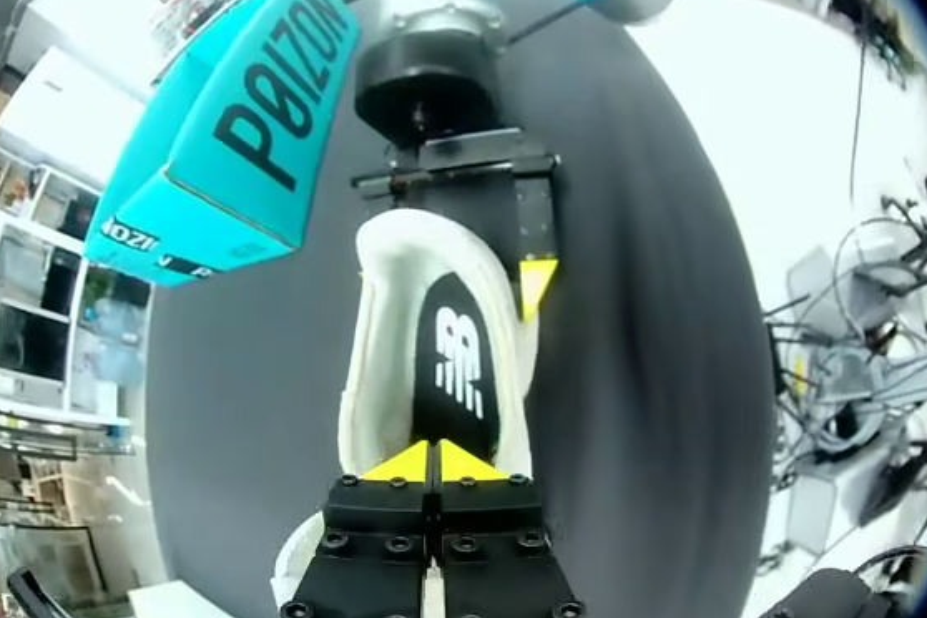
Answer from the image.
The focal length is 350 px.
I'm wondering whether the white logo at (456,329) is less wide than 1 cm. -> Nope.
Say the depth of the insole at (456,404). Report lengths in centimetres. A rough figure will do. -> 19 cm or so.
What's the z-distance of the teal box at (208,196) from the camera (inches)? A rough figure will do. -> I'd say 8 in.
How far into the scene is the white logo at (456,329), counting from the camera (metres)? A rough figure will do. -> Close to 0.20 m.
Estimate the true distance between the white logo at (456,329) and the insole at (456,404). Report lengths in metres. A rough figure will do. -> ~0.04 m
